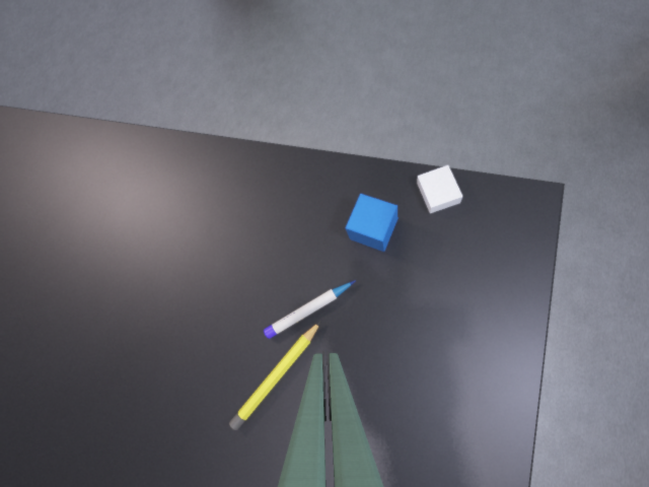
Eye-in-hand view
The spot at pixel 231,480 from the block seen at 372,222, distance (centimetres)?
Straight-line distance, the spot at pixel 231,480 to the block seen at 372,222: 26.9 cm.
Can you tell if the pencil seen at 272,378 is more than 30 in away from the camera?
No.
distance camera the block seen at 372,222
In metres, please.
The camera is separated from the block seen at 372,222 by 0.359 m.
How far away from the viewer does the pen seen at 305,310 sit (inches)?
The pen seen at 305,310 lies at roughly 14.7 in from the camera.
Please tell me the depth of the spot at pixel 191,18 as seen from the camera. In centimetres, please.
The z-distance from the camera to the spot at pixel 191,18 is 171.5 cm.
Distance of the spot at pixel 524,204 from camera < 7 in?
No.
